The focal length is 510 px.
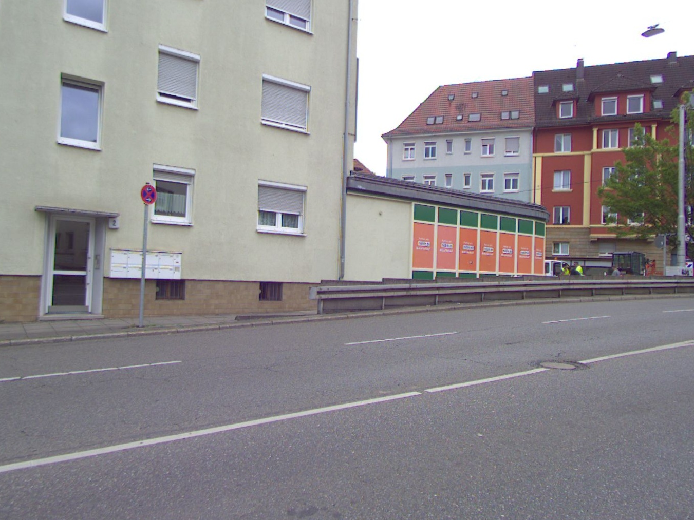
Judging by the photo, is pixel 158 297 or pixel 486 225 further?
pixel 486 225

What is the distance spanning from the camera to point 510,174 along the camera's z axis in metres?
50.8

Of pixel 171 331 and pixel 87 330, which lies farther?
pixel 171 331

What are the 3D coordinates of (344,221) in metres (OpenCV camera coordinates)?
(-0.08, -1.16, 15.92)

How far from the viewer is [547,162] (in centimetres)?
4990

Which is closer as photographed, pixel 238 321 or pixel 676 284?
pixel 238 321

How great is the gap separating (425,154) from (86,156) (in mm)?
45070

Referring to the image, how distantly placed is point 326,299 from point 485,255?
29.8ft

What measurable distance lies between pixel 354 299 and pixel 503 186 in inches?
1605

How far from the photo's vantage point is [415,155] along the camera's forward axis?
175 feet

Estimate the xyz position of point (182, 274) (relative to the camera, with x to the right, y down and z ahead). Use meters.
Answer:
(-4.20, 0.36, 12.57)

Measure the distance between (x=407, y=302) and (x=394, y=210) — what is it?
3.61 metres

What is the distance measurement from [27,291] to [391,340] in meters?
7.91

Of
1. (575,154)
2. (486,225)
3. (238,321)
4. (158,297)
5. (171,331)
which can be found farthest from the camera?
(575,154)

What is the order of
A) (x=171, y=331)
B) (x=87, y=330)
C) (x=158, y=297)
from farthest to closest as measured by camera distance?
(x=158, y=297) → (x=171, y=331) → (x=87, y=330)

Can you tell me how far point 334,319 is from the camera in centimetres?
1198

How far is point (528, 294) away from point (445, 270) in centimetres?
287

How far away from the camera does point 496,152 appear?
167 ft

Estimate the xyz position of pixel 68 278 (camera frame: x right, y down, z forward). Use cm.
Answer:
(-746, 49, 1290)

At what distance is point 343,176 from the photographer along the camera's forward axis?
15739 mm

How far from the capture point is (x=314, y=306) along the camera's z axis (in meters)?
13.0

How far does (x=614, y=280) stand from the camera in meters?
21.7

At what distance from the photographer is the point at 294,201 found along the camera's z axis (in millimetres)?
14815
